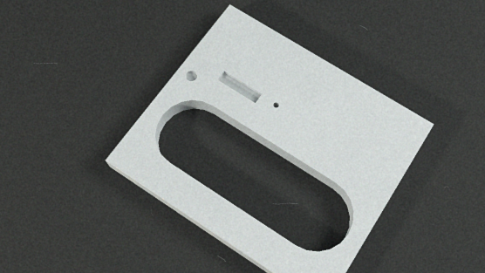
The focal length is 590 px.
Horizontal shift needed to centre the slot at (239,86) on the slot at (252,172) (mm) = 62
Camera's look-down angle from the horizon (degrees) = 70
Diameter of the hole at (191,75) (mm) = 8
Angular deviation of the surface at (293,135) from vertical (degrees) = 90
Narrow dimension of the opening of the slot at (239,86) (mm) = 8
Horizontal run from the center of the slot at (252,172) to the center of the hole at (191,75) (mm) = 82
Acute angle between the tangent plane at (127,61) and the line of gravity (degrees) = 90
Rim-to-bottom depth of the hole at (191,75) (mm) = 3
